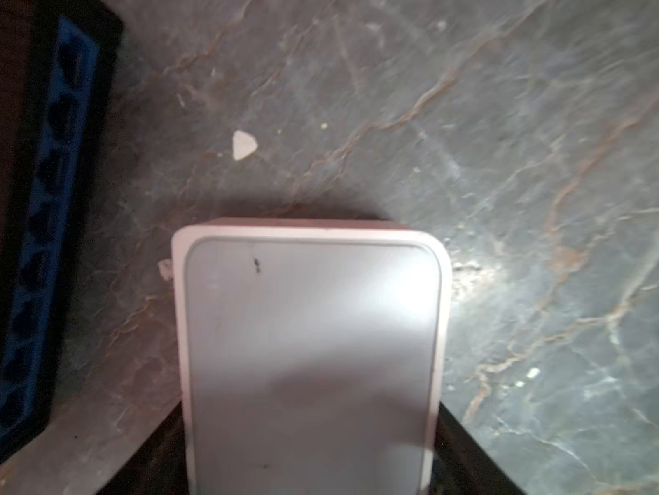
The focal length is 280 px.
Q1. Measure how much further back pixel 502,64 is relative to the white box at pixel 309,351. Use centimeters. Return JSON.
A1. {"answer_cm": 2.4}

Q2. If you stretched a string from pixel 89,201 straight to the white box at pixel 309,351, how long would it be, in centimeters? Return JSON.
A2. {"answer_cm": 8.9}

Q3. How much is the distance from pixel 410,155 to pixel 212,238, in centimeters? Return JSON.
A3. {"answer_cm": 6.9}

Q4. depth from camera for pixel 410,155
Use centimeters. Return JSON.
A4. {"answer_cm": 9.6}

